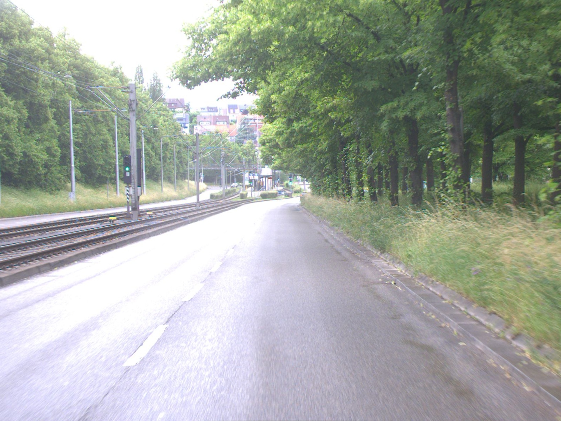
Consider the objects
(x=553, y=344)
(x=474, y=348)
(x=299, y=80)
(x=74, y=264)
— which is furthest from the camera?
(x=299, y=80)

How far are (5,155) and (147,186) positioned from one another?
708 inches

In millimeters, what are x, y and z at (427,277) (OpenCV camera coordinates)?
(2323, 1049, 18957)

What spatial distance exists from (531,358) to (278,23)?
60.8 feet

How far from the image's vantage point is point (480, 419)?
811cm

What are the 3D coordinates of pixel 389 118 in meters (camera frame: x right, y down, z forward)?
(2.69, -2.25, 29.72)

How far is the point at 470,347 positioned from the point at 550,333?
1.34 metres

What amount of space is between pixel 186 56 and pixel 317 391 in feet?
73.2

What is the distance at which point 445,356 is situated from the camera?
11.1 meters

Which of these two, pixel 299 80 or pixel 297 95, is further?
pixel 299 80

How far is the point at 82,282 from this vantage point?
19541 mm

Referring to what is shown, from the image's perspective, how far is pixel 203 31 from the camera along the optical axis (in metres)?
30.3

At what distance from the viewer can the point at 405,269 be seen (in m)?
21.8

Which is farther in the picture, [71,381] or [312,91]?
[312,91]

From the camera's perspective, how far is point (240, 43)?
28.3m

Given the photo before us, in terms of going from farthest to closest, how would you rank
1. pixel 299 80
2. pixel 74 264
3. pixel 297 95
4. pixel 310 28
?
pixel 299 80 > pixel 297 95 > pixel 310 28 > pixel 74 264

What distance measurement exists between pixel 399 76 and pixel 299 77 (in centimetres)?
323

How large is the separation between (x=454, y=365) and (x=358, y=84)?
70.4 feet

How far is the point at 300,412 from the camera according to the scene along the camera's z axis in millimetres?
8207

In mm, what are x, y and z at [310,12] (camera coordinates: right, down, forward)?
(706, -4635, 28368)

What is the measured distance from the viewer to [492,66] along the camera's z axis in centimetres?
2785

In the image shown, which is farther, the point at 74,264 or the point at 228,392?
the point at 74,264

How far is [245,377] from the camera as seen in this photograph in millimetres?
9682
